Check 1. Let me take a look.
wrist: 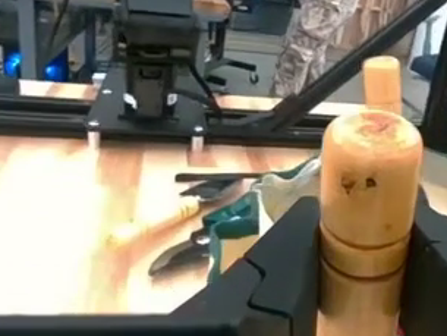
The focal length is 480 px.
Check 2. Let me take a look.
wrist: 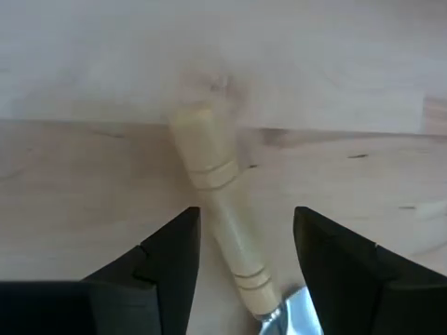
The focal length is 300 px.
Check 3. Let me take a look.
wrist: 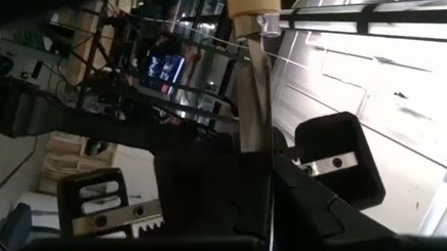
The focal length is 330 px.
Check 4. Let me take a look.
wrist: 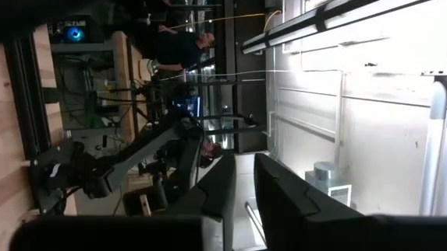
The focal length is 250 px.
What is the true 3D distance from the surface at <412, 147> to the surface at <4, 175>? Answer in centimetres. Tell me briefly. About 254.9cm, straight-line.
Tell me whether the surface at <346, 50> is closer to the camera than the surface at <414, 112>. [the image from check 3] No
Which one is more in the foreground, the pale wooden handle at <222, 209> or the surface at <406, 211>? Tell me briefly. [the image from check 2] The pale wooden handle at <222, 209>, I think.
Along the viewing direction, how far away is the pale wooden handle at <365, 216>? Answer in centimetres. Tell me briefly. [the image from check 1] It's roughly 8.1cm from the lens.
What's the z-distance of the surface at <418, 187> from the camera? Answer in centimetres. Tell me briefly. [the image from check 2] I'd estimate 19.1cm.
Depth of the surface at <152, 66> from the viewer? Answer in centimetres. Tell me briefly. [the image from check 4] Depth: 261.8cm.
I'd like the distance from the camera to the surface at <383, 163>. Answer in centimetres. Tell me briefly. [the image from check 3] 255.3cm, roughly.
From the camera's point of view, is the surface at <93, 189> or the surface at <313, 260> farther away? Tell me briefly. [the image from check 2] the surface at <93, 189>
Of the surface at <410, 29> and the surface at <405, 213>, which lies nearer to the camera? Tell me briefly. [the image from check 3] The surface at <410, 29>, it seems.
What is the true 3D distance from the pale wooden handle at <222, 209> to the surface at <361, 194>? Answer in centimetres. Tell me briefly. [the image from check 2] 9.3cm or so.
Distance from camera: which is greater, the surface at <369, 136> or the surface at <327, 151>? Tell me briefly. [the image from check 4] The surface at <327, 151> is farther.
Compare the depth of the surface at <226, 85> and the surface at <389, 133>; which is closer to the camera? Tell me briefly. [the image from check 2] Looks like the surface at <226, 85>.
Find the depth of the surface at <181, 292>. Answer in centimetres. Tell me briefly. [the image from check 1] It's 36.0cm away.
